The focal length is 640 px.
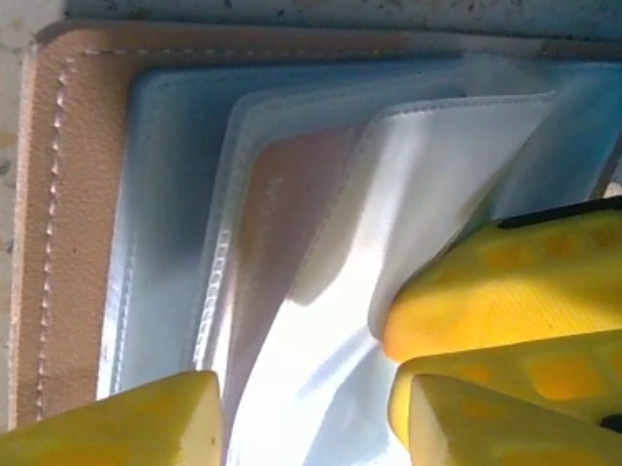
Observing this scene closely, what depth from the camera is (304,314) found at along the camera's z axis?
0.402 ft

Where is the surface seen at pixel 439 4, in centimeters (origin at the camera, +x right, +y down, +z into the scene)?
(2.2, -3.9, 10.7)

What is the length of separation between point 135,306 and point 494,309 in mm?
77

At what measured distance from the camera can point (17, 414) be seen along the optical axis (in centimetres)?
9.7

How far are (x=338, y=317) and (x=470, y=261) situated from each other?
3.3cm

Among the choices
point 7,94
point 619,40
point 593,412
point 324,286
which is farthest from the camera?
point 619,40

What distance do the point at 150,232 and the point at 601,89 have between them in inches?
4.53

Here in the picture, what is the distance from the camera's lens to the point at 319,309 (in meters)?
0.125

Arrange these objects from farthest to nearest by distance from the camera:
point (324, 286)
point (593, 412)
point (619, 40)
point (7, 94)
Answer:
point (619, 40) > point (324, 286) > point (593, 412) > point (7, 94)

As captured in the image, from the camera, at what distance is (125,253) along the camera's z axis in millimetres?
90

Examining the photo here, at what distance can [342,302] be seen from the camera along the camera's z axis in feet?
0.422

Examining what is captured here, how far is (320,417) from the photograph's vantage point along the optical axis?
15.0cm

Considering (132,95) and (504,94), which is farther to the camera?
(504,94)

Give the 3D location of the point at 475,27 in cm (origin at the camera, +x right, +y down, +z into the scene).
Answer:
(3.1, -3.8, 11.6)

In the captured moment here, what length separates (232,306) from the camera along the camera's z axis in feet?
0.354

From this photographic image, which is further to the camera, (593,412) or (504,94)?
(504,94)

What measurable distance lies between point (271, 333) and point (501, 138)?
64 mm

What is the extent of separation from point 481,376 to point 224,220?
52 millimetres

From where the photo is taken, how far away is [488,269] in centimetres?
13.7

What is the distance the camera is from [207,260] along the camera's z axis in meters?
0.099

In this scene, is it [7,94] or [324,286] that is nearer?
[7,94]

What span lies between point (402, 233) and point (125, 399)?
0.067m

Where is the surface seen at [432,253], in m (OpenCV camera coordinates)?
(0.027, 0.004, 0.141)
